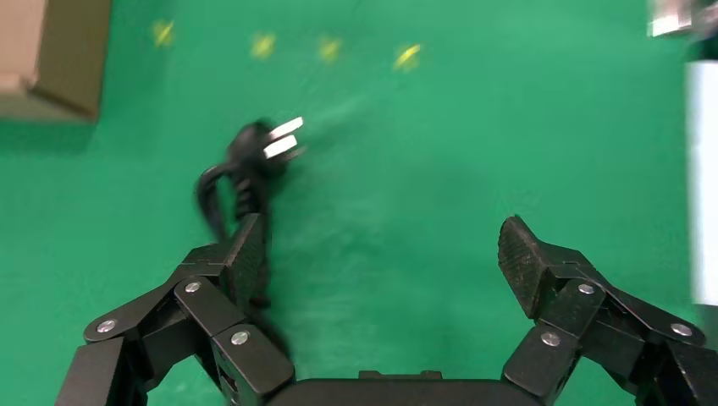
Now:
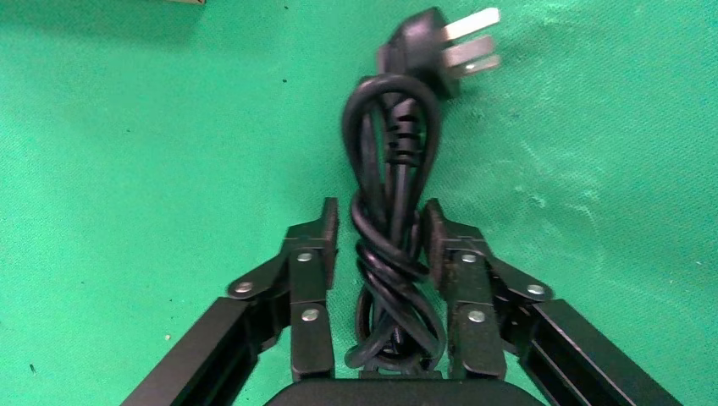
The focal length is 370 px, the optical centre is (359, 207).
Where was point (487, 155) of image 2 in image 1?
[310, 210]
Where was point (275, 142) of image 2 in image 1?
[158, 214]
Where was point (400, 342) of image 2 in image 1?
hidden
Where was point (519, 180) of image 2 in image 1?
[331, 226]
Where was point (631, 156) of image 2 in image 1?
[399, 203]
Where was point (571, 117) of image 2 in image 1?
[359, 181]
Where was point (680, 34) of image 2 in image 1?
[413, 127]
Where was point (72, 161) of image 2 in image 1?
out of view
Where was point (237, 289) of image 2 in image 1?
on the gripper
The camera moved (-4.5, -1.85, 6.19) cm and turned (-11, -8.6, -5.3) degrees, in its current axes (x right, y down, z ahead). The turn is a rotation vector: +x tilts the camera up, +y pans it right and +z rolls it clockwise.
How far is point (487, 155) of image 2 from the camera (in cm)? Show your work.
Match in image 1: (310, 210)
Lens distortion: small
With the camera's turn undone = (310, 210) rotated by (11, 8.6, 5.3) degrees = (369, 136)
Parallax in x = 369 - 487 = -118 px
Pixels from centre = 369 - 359 = 10 px
Depth = (focal length · move right - pixels from centre · move ahead) / parallax = (370 · (-4.5) - 10 · 6.19) / (-118) = (-1665 - 61.9) / (-118) = -1726.9 / (-118) = 14.6 cm
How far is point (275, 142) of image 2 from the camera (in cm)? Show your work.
Match in image 1: (158, 214)
Lens distortion: small
With the camera's turn undone = (158, 214) rotated by (11, 8.6, 5.3) degrees = (225, 129)
Parallax in x = 225 - 275 = -50 px
Pixels from centre = 225 - 359 = -134 px
Depth = (focal length · move right - pixels from centre · move ahead) / parallax = (370 · (-4.5) - (-134) · 6.19) / (-50) = (-1665 - (-829.46)) / (-50) = -835.54 / (-50) = 16.7 cm
